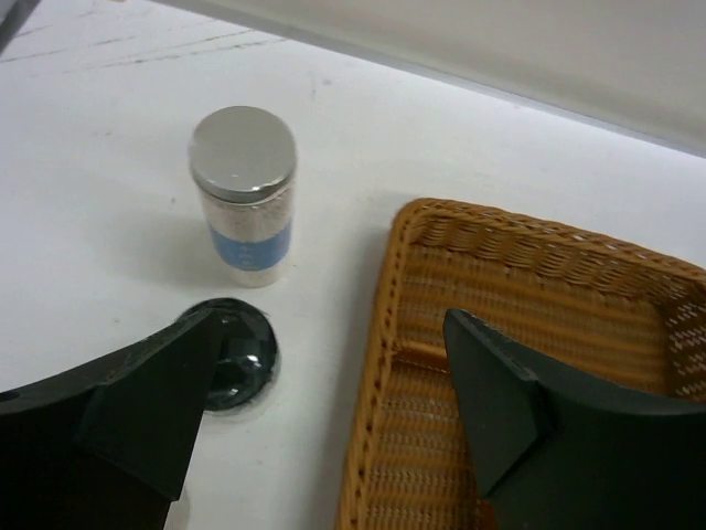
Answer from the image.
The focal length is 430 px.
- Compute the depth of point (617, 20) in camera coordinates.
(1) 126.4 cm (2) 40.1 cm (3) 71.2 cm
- (2)
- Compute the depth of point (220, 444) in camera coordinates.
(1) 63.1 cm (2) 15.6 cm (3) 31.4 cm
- (3)
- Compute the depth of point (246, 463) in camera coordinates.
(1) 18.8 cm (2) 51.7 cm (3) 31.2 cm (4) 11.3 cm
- (3)
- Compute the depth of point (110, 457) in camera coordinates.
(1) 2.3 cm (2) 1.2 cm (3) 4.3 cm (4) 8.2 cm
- (4)
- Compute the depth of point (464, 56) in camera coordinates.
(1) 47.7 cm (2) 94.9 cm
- (1)
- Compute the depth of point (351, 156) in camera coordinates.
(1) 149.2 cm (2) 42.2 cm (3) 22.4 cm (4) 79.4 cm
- (2)
